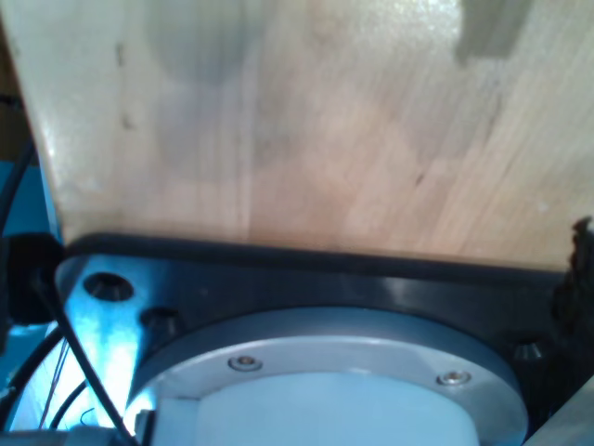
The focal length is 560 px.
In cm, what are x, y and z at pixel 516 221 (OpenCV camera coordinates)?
(4.9, -0.1, 12.5)

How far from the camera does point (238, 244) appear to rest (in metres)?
0.132

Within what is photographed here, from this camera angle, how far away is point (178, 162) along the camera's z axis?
114 millimetres

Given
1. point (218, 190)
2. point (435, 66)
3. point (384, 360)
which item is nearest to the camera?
point (435, 66)

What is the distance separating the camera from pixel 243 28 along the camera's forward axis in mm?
93

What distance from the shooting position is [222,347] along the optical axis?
0.136 metres

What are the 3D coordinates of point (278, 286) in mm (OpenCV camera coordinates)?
(-4, 14, 134)

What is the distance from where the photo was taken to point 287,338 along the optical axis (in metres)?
0.133

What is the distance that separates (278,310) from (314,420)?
0.026 metres

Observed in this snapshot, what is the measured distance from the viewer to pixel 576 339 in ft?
0.420

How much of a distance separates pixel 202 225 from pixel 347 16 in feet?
0.188

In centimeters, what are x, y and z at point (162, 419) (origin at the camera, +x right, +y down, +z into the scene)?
(-3.4, 5.0, 14.8)

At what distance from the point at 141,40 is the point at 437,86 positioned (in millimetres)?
52

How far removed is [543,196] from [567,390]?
0.263ft

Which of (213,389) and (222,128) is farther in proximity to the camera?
(213,389)

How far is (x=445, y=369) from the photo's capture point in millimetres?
146

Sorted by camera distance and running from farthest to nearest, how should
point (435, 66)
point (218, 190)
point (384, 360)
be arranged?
point (384, 360) → point (218, 190) → point (435, 66)

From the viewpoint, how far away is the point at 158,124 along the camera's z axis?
0.108 meters

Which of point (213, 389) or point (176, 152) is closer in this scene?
point (176, 152)

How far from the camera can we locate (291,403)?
0.445ft

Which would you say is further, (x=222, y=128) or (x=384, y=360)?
(x=384, y=360)

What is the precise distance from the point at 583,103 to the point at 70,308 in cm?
12.2

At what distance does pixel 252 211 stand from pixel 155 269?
0.090 feet
